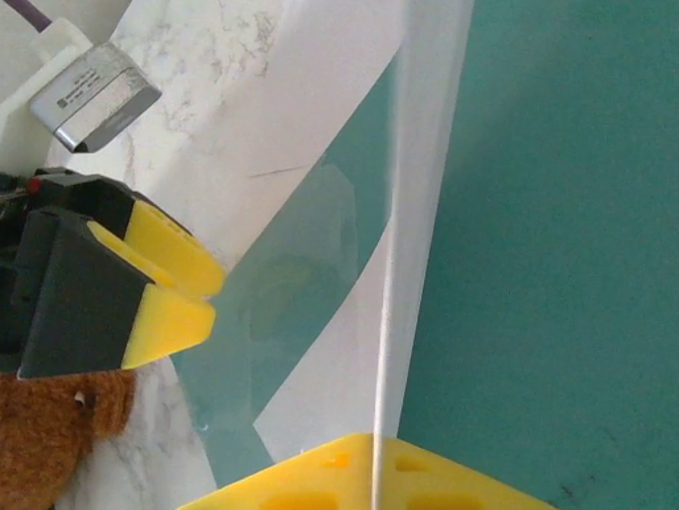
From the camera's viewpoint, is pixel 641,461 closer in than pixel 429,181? Yes.
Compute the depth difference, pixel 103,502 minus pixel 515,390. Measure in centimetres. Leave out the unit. 16.8
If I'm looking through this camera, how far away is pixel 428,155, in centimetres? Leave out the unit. 23.9
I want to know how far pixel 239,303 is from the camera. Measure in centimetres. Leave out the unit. 31.2
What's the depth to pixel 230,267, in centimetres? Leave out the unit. 33.1
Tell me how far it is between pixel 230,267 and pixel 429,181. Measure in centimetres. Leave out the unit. 15.1
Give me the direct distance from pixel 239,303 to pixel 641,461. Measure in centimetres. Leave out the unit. 22.3
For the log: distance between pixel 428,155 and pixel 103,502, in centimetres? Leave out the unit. 31.3
